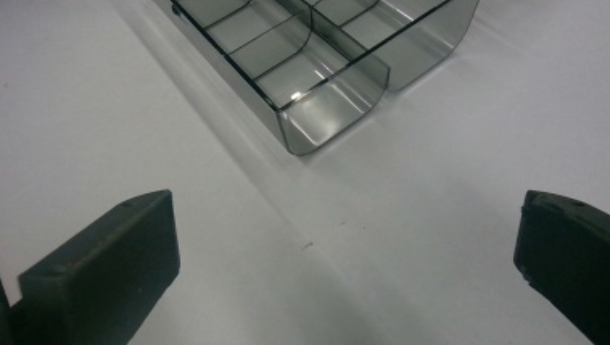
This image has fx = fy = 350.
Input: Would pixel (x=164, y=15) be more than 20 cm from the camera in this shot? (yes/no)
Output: Yes.
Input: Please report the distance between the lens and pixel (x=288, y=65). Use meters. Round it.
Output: ~0.21 m.
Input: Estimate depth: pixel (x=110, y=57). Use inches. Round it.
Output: ~9 in.
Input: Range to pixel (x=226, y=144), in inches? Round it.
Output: ~7 in.
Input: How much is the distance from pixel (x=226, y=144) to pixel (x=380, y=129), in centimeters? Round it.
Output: ~8 cm.
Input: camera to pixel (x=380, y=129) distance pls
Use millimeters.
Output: ~180 mm.
